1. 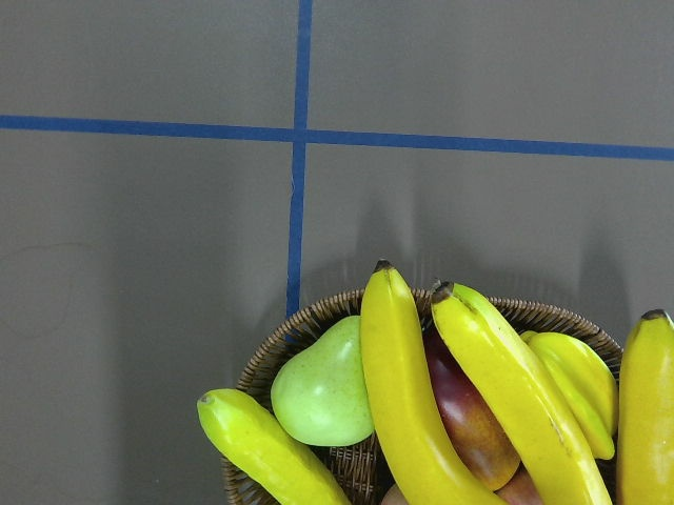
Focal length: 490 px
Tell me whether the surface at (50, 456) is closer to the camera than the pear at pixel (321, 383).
No.
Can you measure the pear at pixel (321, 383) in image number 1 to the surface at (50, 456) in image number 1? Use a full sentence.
The distance from the pear at pixel (321, 383) in image number 1 to the surface at (50, 456) in image number 1 is 0.234 m.
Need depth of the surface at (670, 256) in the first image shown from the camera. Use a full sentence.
The surface at (670, 256) in the first image shown lies at roughly 0.396 m from the camera.
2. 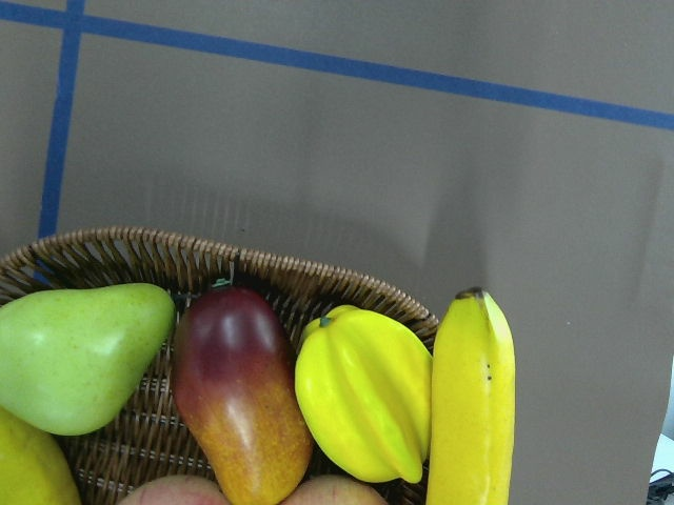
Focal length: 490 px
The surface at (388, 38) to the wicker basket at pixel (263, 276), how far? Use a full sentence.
The distance from the surface at (388, 38) to the wicker basket at pixel (263, 276) is 0.163 m.
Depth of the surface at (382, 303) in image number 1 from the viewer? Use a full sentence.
The estimated depth of the surface at (382, 303) in image number 1 from the camera is 0.300 m.
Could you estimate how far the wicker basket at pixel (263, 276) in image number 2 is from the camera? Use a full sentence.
The camera sees the wicker basket at pixel (263, 276) in image number 2 at a depth of 0.261 m.
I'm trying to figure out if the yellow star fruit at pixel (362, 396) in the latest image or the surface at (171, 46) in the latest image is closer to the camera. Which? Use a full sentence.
Comparing how far the yellow star fruit at pixel (362, 396) in the latest image and the surface at (171, 46) in the latest image are from the camera, the nearer is the yellow star fruit at pixel (362, 396) in the latest image.
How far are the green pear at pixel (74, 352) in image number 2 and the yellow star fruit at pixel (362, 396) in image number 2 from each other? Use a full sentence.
From the green pear at pixel (74, 352) in image number 2 to the yellow star fruit at pixel (362, 396) in image number 2 it is 0.134 m.
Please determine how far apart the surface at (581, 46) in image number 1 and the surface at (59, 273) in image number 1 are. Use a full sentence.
Between the surface at (581, 46) in image number 1 and the surface at (59, 273) in image number 1, the distance is 0.447 m.
